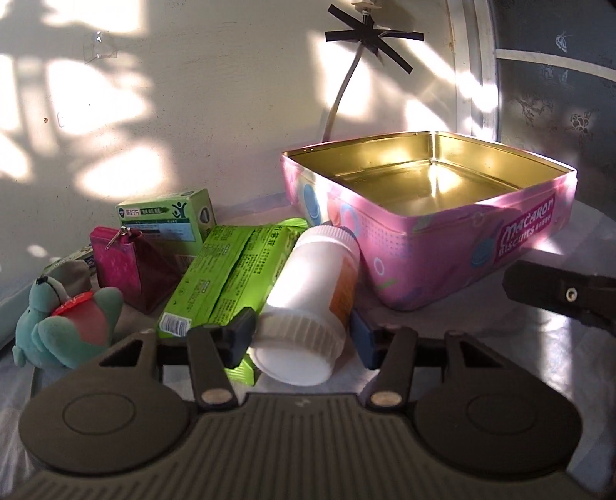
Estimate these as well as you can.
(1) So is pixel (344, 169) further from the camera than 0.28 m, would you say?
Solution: yes
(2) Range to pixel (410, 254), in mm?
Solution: Around 172 mm.
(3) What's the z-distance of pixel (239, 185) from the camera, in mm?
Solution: 442 mm.
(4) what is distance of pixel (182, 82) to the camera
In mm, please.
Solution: Roughly 336 mm.
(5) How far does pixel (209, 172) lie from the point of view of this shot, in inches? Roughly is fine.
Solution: 16 in or so.
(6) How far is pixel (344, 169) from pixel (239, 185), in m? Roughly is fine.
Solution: About 0.18 m.
